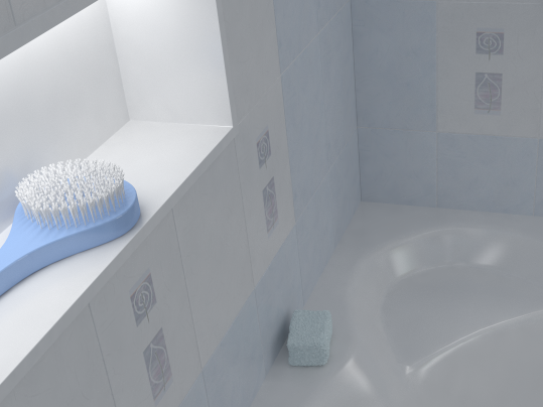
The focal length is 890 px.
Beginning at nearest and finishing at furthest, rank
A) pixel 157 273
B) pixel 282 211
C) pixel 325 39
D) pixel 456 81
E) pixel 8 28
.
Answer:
pixel 8 28, pixel 157 273, pixel 282 211, pixel 325 39, pixel 456 81

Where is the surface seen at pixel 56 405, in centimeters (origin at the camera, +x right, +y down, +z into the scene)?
(-27, 25, 111)

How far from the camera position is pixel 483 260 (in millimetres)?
2250

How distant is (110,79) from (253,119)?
0.26 meters

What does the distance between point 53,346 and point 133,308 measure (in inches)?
7.7

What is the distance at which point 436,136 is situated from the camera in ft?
7.45

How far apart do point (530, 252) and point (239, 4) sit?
105cm

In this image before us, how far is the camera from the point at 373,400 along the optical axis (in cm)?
182

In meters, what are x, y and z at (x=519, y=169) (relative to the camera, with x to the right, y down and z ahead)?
(0.63, -0.09, 2.23)

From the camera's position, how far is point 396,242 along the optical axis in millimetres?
2251

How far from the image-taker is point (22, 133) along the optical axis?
1.33 m

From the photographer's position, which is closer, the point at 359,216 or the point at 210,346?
the point at 210,346

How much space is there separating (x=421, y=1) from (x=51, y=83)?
104 centimetres

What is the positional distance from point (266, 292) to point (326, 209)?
413mm

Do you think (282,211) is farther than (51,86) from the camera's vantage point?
Yes

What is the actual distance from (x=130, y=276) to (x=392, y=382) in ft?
2.69

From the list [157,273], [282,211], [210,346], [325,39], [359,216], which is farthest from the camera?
[359,216]

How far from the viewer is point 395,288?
7.25 feet

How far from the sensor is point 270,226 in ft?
5.84

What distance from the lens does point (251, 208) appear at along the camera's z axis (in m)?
1.68

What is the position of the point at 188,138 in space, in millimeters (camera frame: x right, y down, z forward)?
(-138, -108, 1527)

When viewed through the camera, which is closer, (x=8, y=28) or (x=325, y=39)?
(x=8, y=28)

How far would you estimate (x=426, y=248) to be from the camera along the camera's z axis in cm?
227
